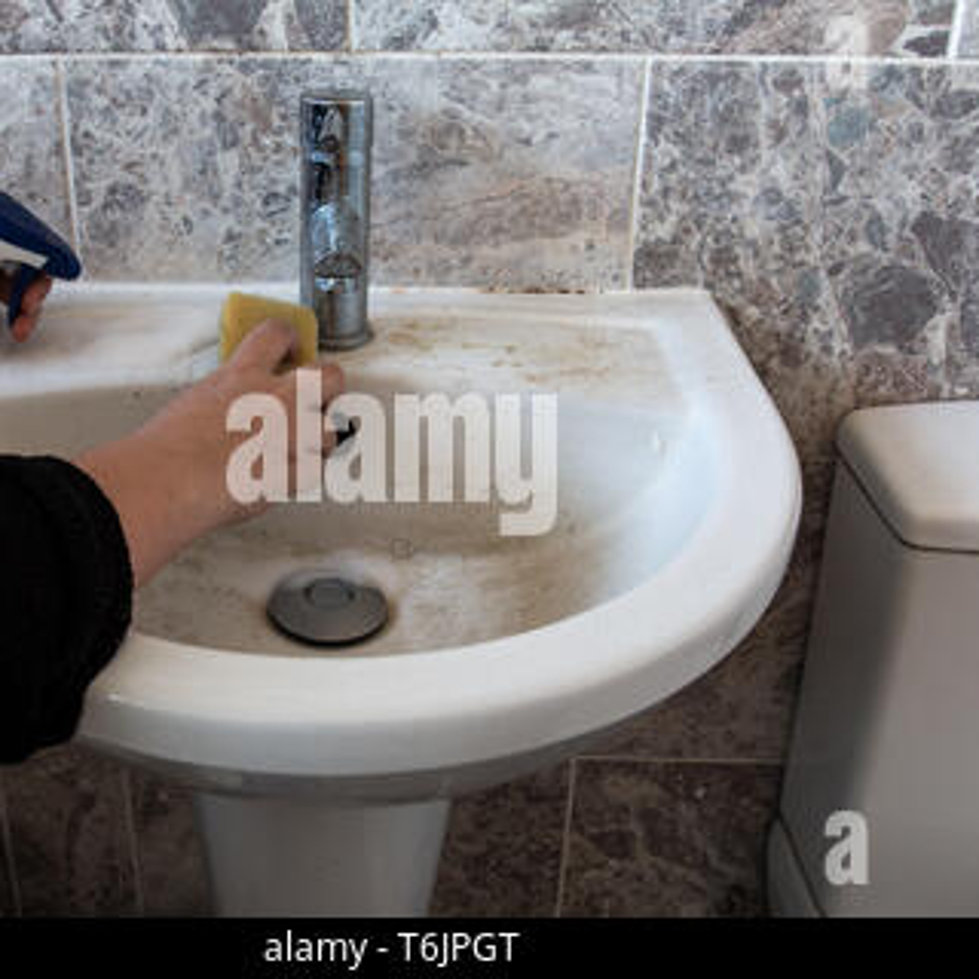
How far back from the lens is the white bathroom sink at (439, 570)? 1213 mm.
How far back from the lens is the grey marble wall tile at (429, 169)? 1257 mm.
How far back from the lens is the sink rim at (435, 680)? 907 mm.
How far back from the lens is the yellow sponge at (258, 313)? 1161 mm.
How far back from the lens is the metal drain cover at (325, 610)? 1160 mm.
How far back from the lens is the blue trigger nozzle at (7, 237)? 1173 mm.
